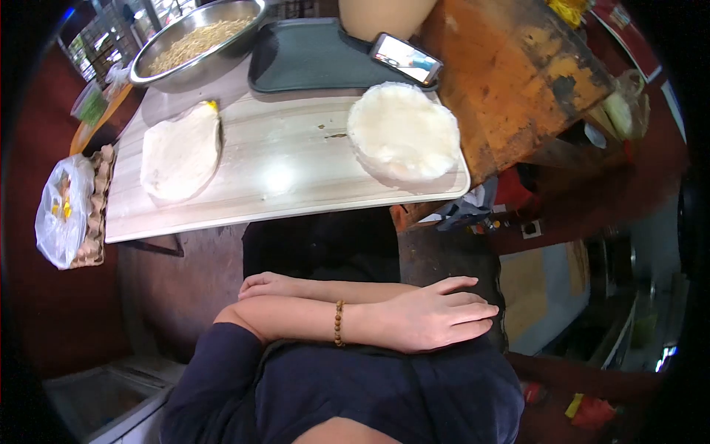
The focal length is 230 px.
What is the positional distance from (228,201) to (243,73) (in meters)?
0.307

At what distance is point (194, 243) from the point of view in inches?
38.30

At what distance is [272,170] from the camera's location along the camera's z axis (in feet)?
1.212

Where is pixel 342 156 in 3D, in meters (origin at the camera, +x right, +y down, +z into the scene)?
(-0.015, -0.116, 0.391)

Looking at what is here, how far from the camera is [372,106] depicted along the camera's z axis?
1.251ft

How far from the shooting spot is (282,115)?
1.300ft

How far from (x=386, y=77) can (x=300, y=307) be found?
19.57 inches

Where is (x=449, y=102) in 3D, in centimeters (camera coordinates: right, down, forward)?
(23.6, -28.4, 44.6)

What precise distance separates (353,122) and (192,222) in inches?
13.48

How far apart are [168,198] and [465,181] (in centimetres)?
58.0

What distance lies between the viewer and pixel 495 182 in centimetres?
68.5

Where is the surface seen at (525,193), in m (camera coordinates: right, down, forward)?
(0.695, -0.115, 0.696)

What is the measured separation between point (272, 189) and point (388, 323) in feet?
0.894

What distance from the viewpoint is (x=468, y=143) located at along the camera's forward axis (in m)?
0.418

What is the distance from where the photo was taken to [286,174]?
1.219 feet

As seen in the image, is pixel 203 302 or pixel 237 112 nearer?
pixel 237 112

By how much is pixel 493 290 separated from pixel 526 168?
818 millimetres

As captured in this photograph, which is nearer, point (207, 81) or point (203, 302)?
point (207, 81)

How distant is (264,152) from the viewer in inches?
14.78

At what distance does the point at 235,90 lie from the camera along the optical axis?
1.299 ft
